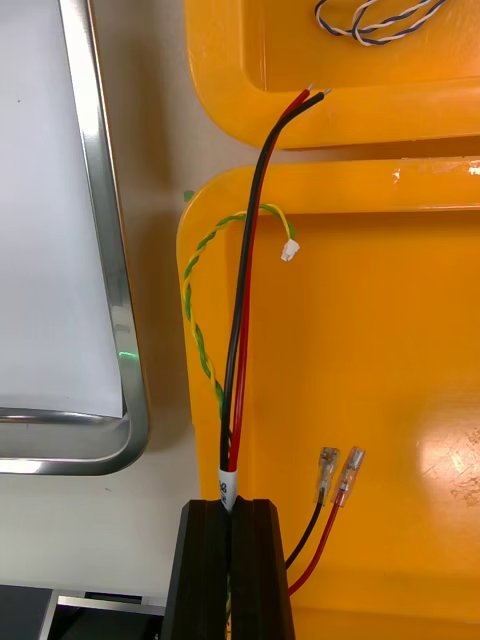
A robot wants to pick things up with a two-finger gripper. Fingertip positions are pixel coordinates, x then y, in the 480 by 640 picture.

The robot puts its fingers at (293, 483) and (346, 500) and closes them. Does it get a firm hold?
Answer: Yes

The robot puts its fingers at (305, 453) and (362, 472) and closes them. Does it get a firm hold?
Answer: No

